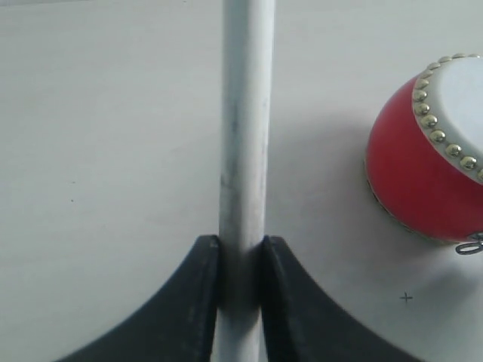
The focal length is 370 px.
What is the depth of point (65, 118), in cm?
33.1
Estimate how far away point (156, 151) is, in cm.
32.5
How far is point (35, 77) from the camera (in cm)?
34.9
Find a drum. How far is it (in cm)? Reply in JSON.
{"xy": [425, 154], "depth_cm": 25.2}
